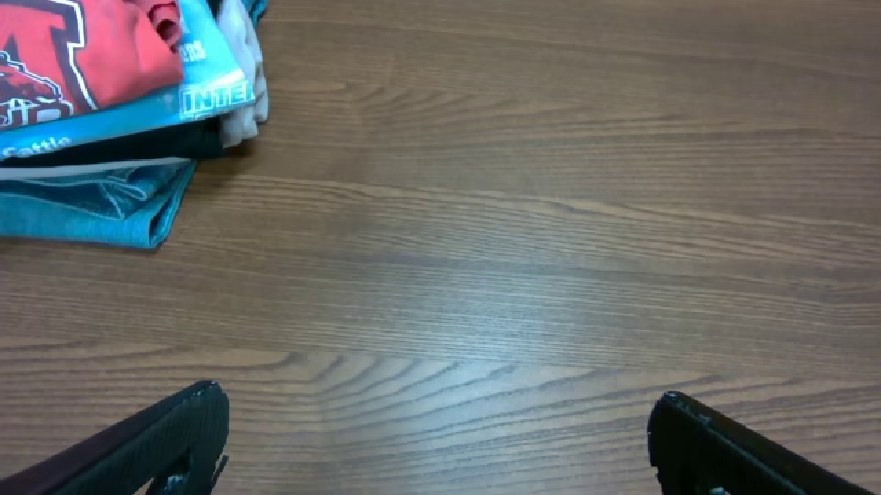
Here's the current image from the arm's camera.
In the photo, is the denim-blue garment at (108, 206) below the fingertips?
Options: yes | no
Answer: no
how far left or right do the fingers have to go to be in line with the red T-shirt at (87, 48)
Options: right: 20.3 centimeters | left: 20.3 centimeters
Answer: left: 20.3 centimeters
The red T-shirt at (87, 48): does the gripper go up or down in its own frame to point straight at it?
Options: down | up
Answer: up
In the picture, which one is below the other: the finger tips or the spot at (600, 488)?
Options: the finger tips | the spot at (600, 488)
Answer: the spot at (600, 488)
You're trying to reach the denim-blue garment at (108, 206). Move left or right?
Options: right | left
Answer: left
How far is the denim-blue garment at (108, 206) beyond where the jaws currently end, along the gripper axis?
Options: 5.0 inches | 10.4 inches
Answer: 10.4 inches
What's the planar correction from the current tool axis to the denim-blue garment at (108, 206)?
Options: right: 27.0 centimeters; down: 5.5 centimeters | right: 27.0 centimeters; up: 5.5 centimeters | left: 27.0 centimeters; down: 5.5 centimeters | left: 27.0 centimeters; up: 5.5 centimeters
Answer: left: 27.0 centimeters; down: 5.5 centimeters
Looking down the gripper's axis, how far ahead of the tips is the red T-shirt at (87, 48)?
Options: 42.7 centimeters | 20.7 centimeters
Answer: 20.7 centimeters
